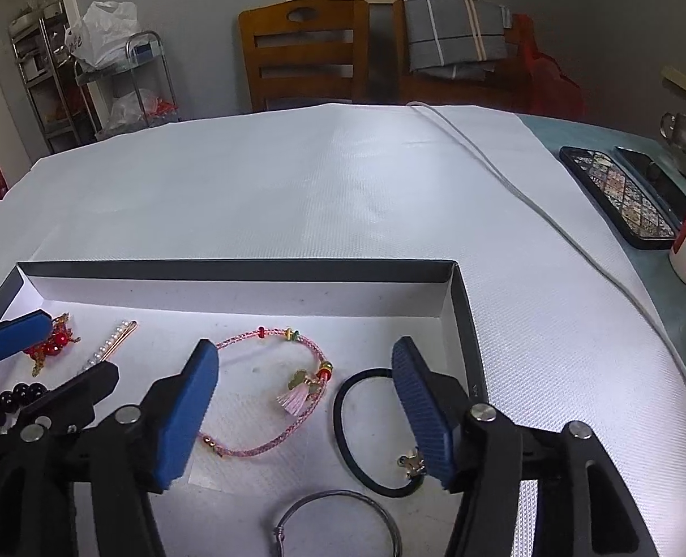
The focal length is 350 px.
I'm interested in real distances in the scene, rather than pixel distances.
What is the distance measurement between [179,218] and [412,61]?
0.86 meters

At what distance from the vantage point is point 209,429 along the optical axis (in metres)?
0.14

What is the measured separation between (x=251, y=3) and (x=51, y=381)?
1164 mm

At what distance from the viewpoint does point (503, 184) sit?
278 mm

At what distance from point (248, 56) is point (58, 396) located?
3.709 ft

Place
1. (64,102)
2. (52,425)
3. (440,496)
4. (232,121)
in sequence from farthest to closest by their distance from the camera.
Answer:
(64,102) > (232,121) > (440,496) > (52,425)

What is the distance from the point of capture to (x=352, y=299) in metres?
0.18

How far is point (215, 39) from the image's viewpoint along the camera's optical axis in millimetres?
896

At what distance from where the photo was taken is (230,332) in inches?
7.16

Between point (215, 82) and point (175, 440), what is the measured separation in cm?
125.4

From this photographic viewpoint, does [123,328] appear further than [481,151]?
No

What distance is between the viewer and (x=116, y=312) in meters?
0.19

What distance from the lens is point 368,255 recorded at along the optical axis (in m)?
0.22

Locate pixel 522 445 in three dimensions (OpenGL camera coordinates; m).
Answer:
(0.047, -0.042, -0.073)

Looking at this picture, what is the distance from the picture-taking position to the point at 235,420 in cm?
14.7

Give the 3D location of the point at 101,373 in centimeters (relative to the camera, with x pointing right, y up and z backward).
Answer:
(-10.1, -4.2, -11.7)

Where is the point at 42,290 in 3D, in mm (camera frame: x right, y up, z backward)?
(-224, -13, -189)

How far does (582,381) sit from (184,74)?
4.309 feet

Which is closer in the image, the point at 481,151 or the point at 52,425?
the point at 52,425

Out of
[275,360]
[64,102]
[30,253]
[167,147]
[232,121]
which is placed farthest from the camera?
[64,102]

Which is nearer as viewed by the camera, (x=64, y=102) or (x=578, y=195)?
(x=578, y=195)

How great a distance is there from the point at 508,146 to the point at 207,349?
0.36m

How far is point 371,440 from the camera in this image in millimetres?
140
